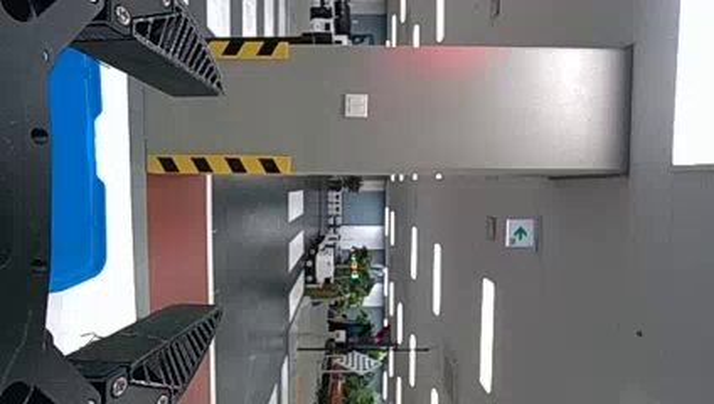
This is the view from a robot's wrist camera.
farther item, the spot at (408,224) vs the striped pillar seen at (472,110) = spot at (408,224)
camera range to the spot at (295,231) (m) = 7.38
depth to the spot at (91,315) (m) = 0.54
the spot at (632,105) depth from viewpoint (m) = 2.00
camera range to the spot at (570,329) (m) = 2.59
